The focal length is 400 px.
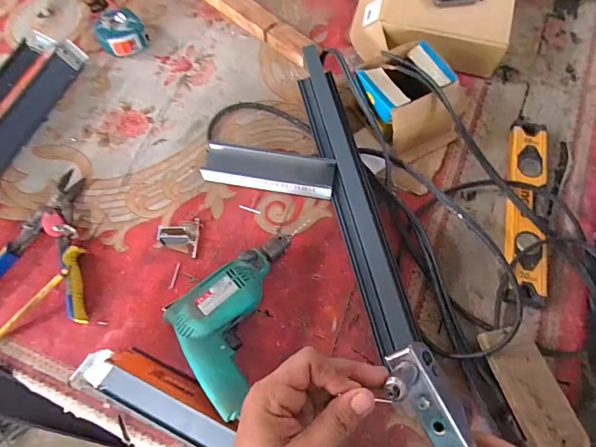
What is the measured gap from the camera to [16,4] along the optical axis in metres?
0.78

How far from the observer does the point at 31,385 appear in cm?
50.3

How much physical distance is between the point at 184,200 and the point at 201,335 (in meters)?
0.22

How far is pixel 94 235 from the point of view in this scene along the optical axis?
1.905ft

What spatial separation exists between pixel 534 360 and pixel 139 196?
57.4 centimetres

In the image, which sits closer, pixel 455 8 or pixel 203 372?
pixel 203 372

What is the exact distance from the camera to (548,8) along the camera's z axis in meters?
0.78

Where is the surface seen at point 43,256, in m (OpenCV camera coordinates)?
(-0.361, 0.046, 0.571)

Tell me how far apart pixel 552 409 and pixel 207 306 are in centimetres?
41.0

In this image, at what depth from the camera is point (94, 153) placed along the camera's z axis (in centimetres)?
64.1

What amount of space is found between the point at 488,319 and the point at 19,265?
25.26 inches

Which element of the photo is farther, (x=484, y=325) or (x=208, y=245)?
(x=208, y=245)

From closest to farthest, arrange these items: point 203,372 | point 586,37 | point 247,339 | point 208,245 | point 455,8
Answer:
point 203,372
point 247,339
point 208,245
point 455,8
point 586,37

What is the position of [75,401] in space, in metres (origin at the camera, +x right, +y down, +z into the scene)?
(-0.274, 0.219, 0.497)

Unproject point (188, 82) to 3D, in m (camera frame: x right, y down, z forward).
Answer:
(-0.190, -0.244, 0.698)

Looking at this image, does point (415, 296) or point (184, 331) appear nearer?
point (184, 331)

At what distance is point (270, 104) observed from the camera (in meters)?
0.68

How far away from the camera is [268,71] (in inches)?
27.82

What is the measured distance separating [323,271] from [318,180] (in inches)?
5.18

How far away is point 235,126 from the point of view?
66.4cm

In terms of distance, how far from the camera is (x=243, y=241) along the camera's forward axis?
23.03 inches

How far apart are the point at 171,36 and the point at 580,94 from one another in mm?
728

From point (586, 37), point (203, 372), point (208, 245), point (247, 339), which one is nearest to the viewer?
point (203, 372)
